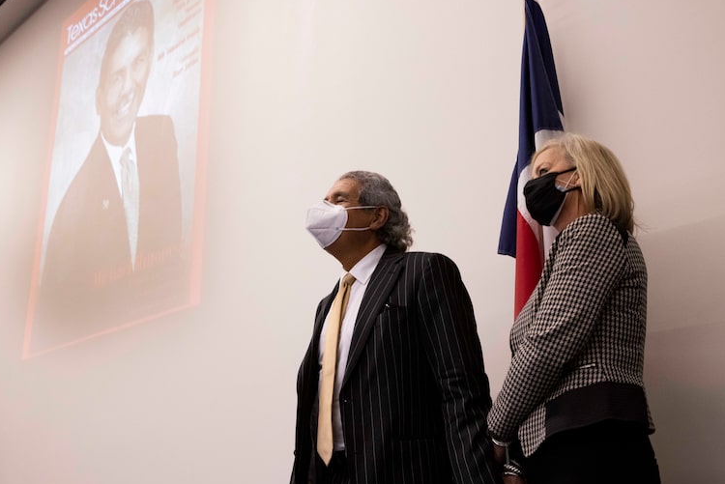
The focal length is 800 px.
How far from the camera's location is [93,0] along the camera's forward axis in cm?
510

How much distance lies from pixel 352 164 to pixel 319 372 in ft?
4.02

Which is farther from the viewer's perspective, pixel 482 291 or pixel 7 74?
pixel 7 74

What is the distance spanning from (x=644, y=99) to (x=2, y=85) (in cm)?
517

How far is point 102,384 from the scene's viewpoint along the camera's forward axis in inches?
148

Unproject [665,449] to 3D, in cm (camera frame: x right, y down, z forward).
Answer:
(72, 49, 190)

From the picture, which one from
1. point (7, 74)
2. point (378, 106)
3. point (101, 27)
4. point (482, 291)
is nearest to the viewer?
point (482, 291)

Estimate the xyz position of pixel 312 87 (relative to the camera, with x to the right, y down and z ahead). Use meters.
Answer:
(-0.21, -0.66, 3.40)

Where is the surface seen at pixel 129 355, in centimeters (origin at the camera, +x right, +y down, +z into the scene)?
(-109, 53, 368)

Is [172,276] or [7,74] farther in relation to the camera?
[7,74]

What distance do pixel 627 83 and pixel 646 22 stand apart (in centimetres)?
19

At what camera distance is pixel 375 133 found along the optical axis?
303 cm

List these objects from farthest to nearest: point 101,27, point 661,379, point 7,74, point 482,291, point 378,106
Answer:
1. point 7,74
2. point 101,27
3. point 378,106
4. point 482,291
5. point 661,379

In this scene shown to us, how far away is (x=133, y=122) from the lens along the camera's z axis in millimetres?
4248

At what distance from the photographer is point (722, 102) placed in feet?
6.78

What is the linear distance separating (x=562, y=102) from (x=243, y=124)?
1685mm

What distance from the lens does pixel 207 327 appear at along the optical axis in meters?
3.36

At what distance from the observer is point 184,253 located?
11.9 feet

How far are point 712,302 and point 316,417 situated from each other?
1.00 metres

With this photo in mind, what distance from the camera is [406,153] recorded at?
2.87m

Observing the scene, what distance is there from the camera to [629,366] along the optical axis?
1.51 metres

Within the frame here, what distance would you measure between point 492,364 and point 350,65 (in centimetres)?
147

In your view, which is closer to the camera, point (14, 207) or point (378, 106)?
point (378, 106)
